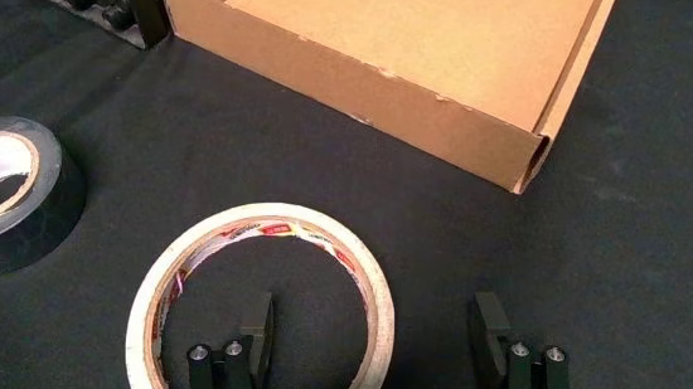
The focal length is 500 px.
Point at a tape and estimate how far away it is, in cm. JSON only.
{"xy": [23, 224], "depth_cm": 17.7}
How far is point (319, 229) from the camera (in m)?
0.199
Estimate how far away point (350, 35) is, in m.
0.274
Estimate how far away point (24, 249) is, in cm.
18.3
